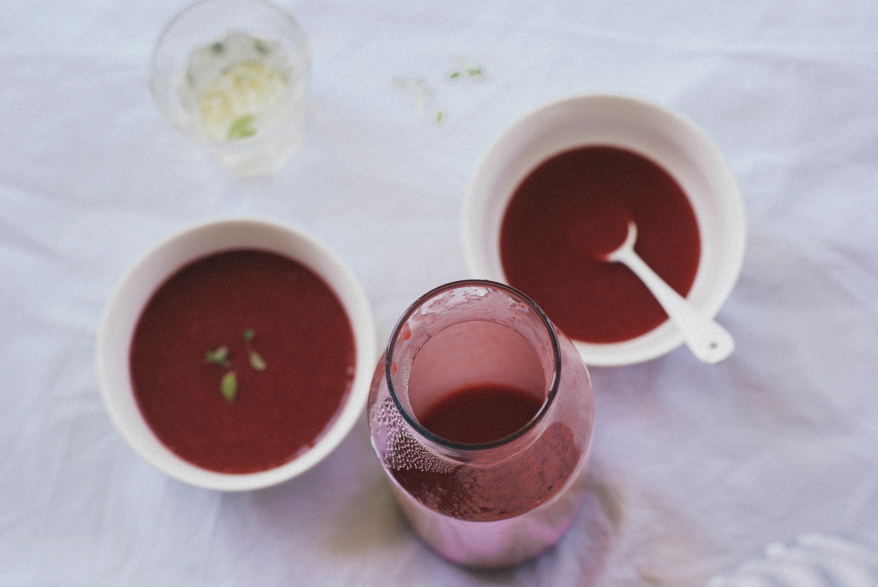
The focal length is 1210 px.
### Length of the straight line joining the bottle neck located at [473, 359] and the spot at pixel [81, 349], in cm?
About 22 cm apart.

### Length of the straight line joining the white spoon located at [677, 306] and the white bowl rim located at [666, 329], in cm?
About 2 cm apart.

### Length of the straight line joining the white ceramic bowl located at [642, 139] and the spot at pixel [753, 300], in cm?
About 10 cm apart.

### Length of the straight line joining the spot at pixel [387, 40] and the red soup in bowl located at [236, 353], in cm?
About 18 cm apart.

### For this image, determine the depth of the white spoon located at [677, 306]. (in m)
Roughly 0.54 m from the viewpoint.

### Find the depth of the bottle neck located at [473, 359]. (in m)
Its depth is about 0.50 m.

